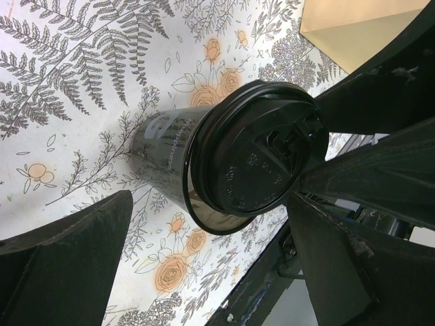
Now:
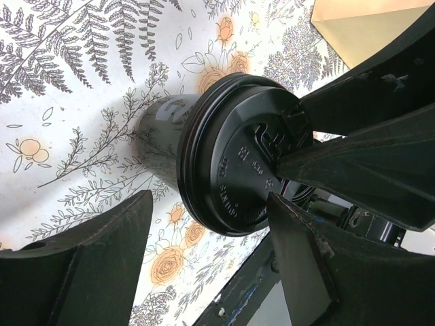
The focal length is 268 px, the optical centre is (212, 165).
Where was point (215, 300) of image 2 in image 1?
[223, 306]
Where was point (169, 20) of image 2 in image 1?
[157, 48]
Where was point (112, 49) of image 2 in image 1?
[106, 79]
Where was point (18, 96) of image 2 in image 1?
[25, 128]
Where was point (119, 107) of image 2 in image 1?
[116, 129]
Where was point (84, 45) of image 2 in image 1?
[80, 78]
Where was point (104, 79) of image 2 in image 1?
[100, 105]
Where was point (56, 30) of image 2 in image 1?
[55, 68]
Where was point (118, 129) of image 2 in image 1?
[115, 149]
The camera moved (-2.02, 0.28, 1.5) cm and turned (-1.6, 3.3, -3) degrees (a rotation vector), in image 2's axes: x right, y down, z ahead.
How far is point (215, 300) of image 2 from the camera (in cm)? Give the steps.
Match in image 1: (223, 306)
Lens distortion: small
With the camera's turn undone = (223, 306) rotated by (1.6, -3.3, 3) degrees = (200, 297)
Parallax in x = 200 − 215 = -15 px
Pixels from centre = 200 − 212 = -12 px
Depth = (focal length × move right − pixels from centre × move ahead) ÷ parallax = (268 × (-2.02) − (-12) × 1.5) ÷ (-15) = (-541.36 − (-18)) ÷ (-15) = -523.36 ÷ (-15) = 34.9 cm
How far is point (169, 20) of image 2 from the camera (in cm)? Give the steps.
Match in image 1: (157, 48)
Lens distortion: small
With the camera's turn undone = (157, 48) rotated by (1.6, -3.3, 3) degrees = (146, 34)
Parallax in x = 146 − 169 = -23 px
Pixels from centre = 146 − 212 = -66 px
Depth = (focal length × move right − pixels from centre × move ahead) ÷ parallax = (268 × (-2.02) − (-66) × 1.5) ÷ (-23) = (-541.36 − (-99)) ÷ (-23) = -442.36 ÷ (-23) = 19.2 cm
